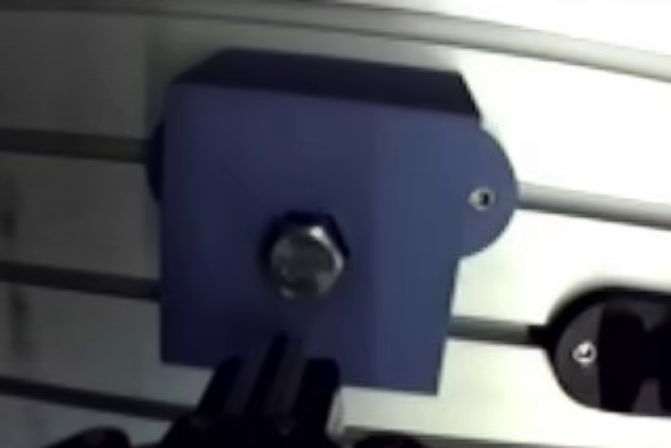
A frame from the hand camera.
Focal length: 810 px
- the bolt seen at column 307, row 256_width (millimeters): 18
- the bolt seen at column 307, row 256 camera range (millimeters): 188
